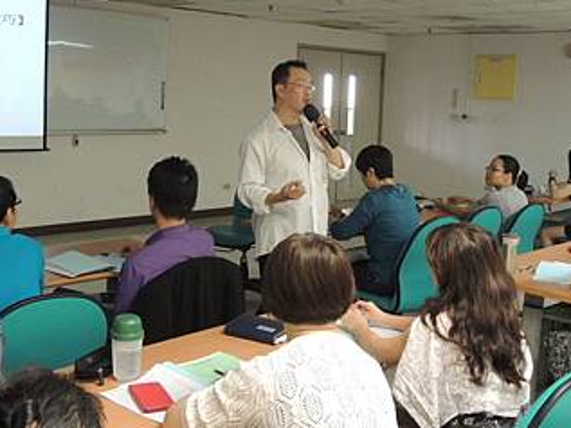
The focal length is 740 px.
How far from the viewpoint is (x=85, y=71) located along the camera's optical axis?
25.4 feet

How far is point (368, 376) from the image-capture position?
1.61 m

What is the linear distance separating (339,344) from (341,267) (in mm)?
177

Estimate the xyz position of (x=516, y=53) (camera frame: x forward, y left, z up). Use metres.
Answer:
(9.84, -3.09, 2.17)

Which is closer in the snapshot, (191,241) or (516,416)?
(516,416)

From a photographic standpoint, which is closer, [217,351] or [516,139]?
[217,351]

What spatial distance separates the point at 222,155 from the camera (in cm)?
924

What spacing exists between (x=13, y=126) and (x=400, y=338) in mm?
5862

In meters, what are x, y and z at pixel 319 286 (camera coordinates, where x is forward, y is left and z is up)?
(1.65, -0.08, -0.16)

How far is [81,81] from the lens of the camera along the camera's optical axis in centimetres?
776

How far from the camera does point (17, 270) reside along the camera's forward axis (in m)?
2.65

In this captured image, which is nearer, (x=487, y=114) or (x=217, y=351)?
(x=217, y=351)

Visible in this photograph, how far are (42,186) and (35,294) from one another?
5.19m

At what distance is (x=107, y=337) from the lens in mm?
2539

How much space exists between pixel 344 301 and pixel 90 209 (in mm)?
6838

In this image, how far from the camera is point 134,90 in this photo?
8226mm

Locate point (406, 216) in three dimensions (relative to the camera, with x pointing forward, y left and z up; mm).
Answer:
(4235, -689, -12)

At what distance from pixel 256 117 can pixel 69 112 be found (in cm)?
262

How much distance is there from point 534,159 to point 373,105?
8.40ft

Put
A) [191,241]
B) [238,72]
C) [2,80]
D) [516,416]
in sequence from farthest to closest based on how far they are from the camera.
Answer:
1. [238,72]
2. [2,80]
3. [191,241]
4. [516,416]

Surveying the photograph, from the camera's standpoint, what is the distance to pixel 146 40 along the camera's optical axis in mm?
8210

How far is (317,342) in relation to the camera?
159cm

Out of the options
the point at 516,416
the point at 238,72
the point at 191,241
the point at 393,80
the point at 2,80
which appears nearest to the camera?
the point at 516,416
